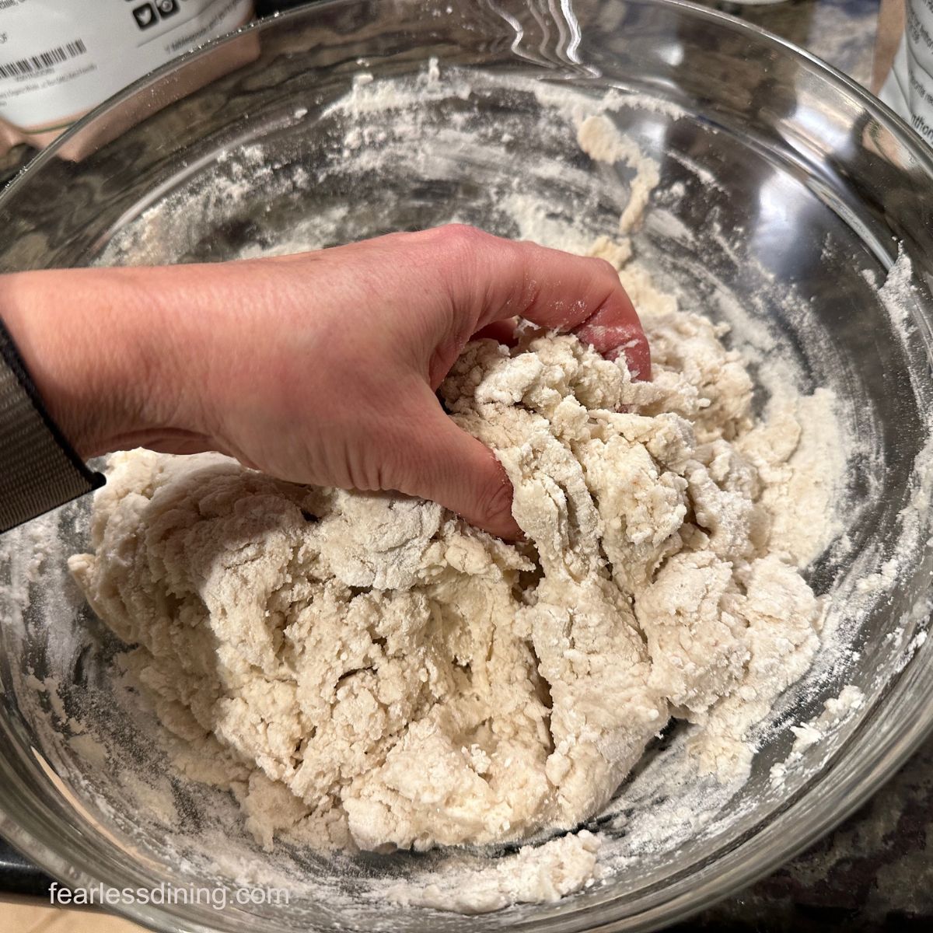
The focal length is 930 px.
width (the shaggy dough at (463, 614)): 19.0 centimeters.
